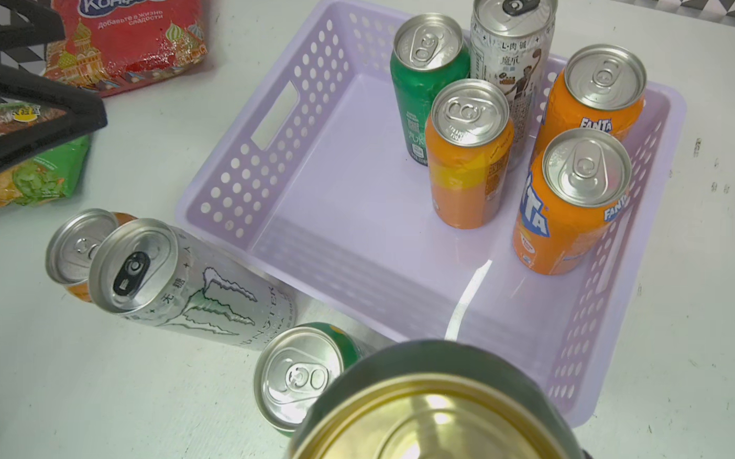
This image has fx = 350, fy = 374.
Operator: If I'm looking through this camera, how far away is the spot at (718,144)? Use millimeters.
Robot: About 313 mm
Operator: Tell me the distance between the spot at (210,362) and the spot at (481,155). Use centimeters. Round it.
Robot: About 29 cm
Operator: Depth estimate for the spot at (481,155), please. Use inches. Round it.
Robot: About 9 in
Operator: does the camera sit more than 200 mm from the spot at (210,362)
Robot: Yes
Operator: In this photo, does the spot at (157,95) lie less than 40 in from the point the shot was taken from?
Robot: Yes
